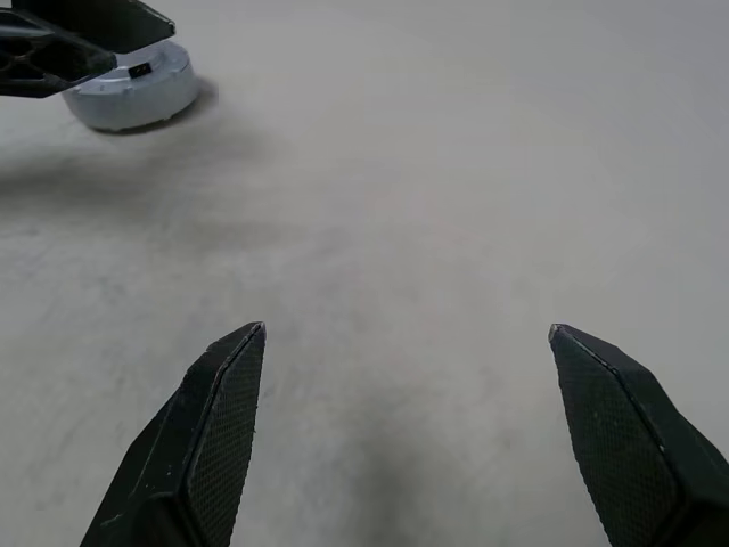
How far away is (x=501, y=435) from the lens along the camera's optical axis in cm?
14.8

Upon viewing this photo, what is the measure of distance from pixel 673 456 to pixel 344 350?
0.402 feet

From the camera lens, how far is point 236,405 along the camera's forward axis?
3.24 inches

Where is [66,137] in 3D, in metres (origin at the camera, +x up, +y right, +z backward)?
(0.083, -0.181, -0.273)

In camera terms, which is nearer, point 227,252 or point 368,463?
point 368,463

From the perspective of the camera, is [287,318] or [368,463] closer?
[368,463]

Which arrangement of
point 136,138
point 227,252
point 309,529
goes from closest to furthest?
point 309,529 → point 227,252 → point 136,138

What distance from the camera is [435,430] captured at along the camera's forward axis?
15.1 centimetres

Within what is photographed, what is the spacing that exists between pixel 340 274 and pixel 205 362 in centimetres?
12.5

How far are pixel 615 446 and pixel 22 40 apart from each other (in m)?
0.199

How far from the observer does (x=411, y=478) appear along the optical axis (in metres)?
0.141

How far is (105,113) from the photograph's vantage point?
0.247 metres

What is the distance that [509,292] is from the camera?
0.624ft

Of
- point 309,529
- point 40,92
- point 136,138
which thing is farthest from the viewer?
point 136,138

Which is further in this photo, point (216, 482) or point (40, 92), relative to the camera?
point (40, 92)

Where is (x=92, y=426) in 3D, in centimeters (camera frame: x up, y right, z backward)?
(-5.4, -9.3, -15.4)

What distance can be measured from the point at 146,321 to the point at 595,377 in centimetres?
16.8

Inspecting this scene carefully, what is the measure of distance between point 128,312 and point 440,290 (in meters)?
0.133

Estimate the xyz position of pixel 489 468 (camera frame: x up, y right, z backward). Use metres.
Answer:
(-0.062, 0.041, -0.140)

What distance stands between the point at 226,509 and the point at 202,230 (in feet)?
0.561

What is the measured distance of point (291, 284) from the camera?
0.200 meters

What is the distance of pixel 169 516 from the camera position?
6.0cm

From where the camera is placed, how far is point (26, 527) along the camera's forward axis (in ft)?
0.438
